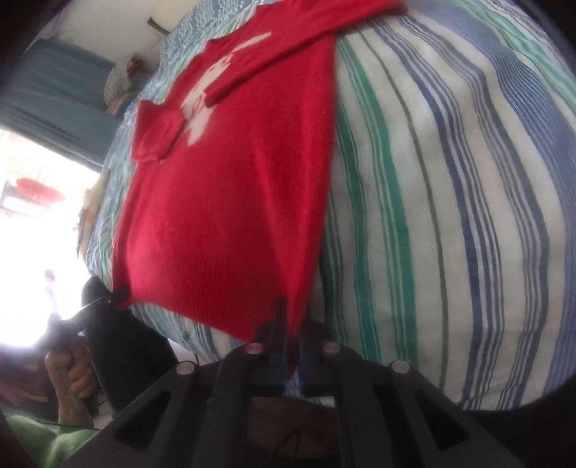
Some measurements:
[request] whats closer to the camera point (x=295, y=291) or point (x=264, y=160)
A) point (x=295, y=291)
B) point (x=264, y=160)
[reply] A) point (x=295, y=291)
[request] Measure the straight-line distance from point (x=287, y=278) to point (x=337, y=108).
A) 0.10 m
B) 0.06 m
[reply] A) 0.10 m
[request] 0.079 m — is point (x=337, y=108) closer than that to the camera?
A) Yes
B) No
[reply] B) No
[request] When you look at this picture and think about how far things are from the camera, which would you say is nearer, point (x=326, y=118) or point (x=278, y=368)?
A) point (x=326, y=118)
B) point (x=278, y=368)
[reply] B) point (x=278, y=368)
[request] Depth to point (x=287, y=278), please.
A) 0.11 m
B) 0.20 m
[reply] A) 0.11 m
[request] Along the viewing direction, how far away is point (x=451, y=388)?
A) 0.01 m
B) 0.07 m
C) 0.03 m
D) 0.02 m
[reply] B) 0.07 m
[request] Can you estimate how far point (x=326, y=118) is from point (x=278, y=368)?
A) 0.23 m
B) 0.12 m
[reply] B) 0.12 m
